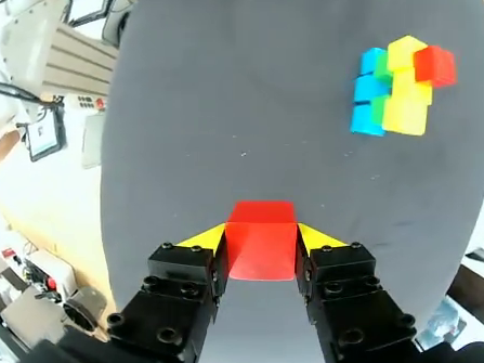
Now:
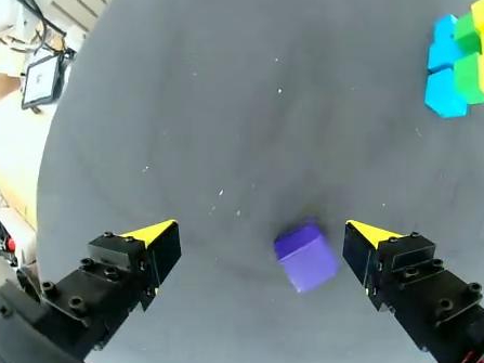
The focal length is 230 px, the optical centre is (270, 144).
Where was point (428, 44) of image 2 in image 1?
[355, 76]
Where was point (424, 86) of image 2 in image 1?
[351, 115]
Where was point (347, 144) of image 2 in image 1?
[294, 174]
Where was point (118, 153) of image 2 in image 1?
[161, 207]
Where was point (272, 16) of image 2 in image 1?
[230, 100]
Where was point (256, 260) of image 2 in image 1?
hidden
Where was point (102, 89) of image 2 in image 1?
[135, 171]
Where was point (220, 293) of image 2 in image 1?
hidden
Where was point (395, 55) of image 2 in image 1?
[324, 101]
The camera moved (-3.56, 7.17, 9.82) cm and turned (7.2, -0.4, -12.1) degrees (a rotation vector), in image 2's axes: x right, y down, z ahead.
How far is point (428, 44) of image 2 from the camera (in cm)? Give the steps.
Match in image 1: (355, 76)
Lens distortion: too large to triangulate
Estimated depth ~ 16.7 cm
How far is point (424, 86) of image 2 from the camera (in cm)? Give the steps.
Match in image 1: (351, 115)
Lens distortion: too large to triangulate
Estimated depth ~ 16.4 cm
